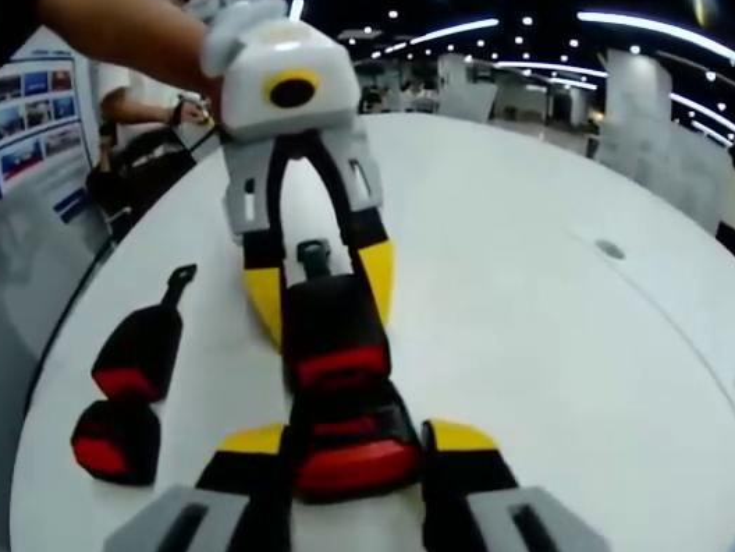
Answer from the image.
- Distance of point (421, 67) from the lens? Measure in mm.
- Approximately 4767 mm
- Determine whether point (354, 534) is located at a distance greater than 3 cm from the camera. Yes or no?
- Yes
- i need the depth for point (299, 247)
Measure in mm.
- Approximately 250 mm
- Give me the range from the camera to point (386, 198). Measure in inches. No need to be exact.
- Approximately 14 in
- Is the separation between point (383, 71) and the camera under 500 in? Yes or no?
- Yes
